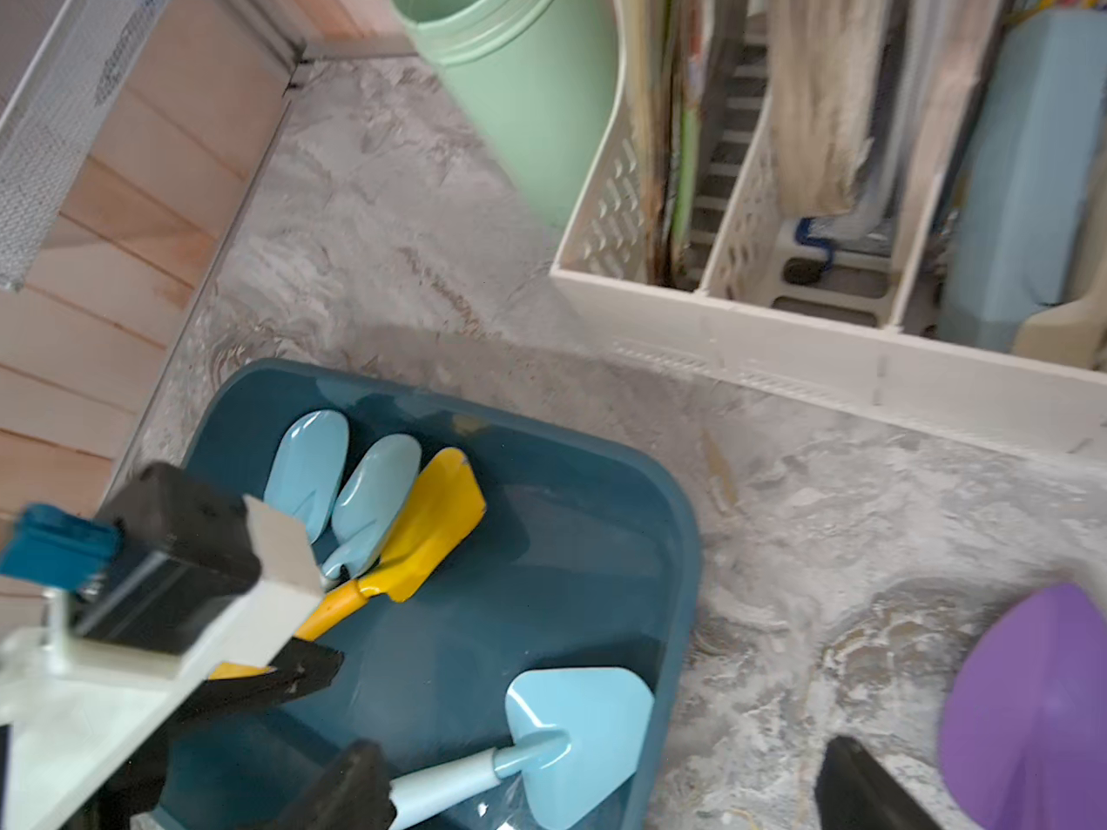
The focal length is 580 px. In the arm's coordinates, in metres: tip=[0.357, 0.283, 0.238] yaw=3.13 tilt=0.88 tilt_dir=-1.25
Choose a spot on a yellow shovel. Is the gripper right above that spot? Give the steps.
Yellow shovel: at (440, 516)
Going straight down, the gripper lands at: (777, 706)
Offset right in the picture ≈ -0.182 m
Offset up in the picture ≈ 0.096 m
Picture right, in the arm's axes = (cos(yaw), sin(yaw)) = (cos(3.13), sin(3.13)) = (-1.000, 0.012)
Picture up, in the arm's axes = (-sin(yaw), cos(yaw)) = (-0.012, -1.000)
Move = offset right × picture right + offset up × picture up = -0.182 × (-1.000, 0.012) + 0.096 × (-0.012, -1.000) = (0.181, -0.098) m
New position = tip + move = (0.357, 0.283) + (0.181, -0.098) = (0.538, 0.185) m
Length of the move = √(0.181² + (-0.098)²) = 0.206 m
Lined up (within 0.02 m)? 0.206 ≥ 0.02, so no
